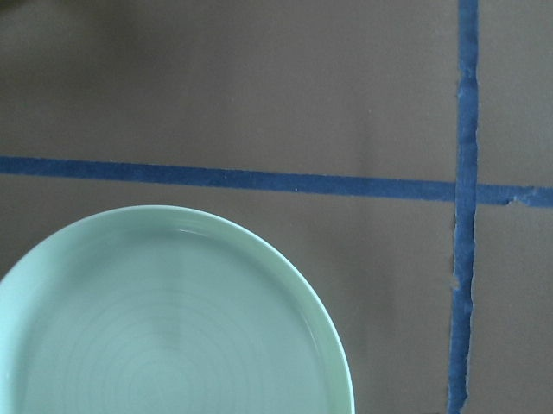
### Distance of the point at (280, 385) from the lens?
193 mm

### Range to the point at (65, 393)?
201 mm

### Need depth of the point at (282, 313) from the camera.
195 mm

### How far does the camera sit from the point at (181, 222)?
197 mm

